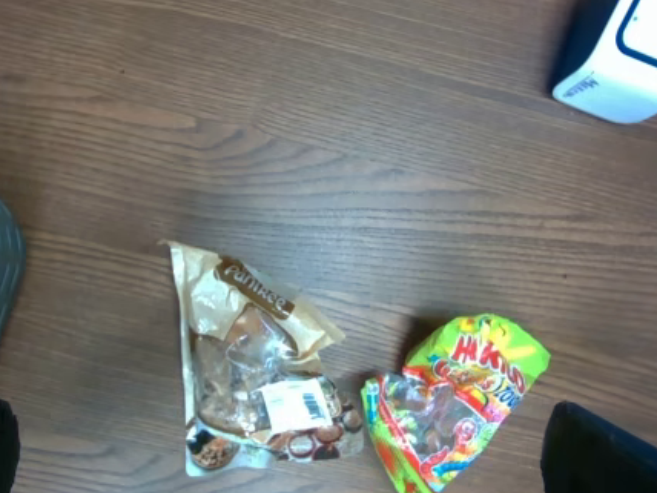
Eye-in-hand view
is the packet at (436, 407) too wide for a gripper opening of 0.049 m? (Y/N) Y
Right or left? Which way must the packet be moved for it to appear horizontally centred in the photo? left
